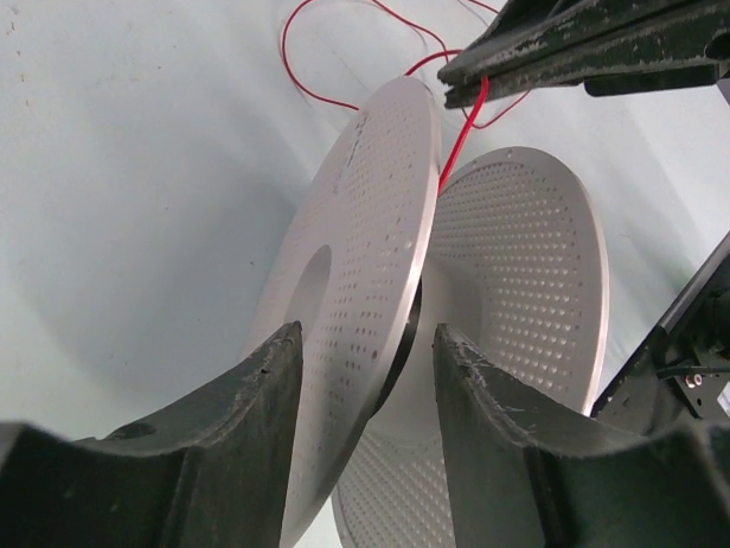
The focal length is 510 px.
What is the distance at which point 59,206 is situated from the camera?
274mm

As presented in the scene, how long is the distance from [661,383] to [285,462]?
16.61 inches

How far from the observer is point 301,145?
34.3 cm

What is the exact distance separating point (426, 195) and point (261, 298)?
0.164 metres

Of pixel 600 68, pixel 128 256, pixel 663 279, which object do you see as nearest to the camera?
pixel 600 68

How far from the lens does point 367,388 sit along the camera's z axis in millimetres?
123

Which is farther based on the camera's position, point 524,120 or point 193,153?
point 524,120

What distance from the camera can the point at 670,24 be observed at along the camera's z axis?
0.472 feet

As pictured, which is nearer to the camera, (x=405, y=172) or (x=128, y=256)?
(x=405, y=172)

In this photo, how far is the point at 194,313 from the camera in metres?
0.291

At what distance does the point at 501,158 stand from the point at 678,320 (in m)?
0.343

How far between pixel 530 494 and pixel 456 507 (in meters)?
0.055

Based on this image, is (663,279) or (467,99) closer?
(467,99)

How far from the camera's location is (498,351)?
192mm

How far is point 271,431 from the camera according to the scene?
0.341 ft

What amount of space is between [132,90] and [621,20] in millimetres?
268

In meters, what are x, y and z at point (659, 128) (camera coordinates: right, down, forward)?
(0.306, -0.151, 0.520)

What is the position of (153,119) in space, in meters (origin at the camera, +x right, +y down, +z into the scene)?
(-0.127, -0.093, 0.306)

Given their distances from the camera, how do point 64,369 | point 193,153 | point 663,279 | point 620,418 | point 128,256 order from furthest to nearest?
point 663,279, point 620,418, point 193,153, point 128,256, point 64,369

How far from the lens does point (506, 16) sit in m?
0.175

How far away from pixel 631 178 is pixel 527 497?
1.633ft

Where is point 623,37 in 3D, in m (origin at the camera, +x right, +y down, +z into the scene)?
(0.076, -0.070, 0.147)

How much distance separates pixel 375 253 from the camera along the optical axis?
0.495ft
